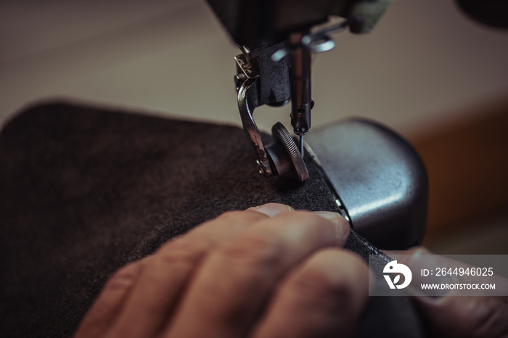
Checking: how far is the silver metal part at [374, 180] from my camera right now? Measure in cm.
22.6
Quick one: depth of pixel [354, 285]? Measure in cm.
15.9
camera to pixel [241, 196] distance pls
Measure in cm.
23.4
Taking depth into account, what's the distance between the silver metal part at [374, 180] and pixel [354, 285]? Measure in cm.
7.5
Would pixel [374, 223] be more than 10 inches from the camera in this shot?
nope
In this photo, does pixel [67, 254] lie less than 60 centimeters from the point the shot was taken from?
yep
